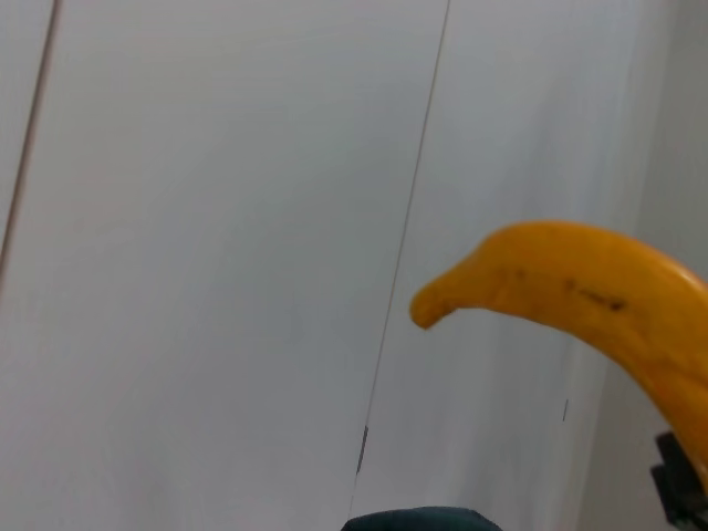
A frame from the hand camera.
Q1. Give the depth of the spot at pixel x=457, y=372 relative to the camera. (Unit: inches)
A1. Roughly 31.2 inches.

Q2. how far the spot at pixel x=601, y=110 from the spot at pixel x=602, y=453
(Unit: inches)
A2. Roughly 32.8 inches.

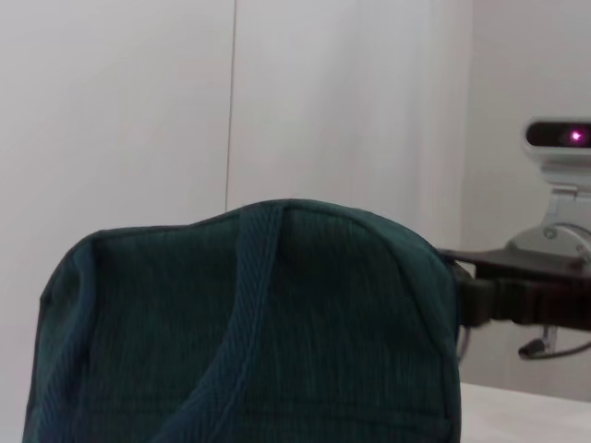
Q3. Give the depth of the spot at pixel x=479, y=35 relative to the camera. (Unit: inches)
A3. Roughly 66.0 inches.

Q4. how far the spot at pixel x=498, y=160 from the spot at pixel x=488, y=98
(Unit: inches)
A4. Roughly 7.3 inches.

